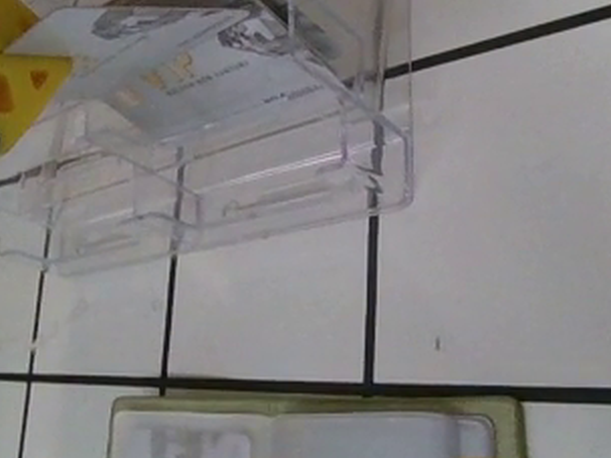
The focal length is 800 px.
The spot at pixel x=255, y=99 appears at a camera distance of 25 centimeters.
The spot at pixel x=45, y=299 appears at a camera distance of 38 centimeters.
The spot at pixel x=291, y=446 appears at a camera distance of 24 centimeters.
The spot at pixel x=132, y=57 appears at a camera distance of 24 centimeters.
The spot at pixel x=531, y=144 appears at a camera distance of 22 centimeters.
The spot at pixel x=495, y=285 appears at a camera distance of 22 centimeters.
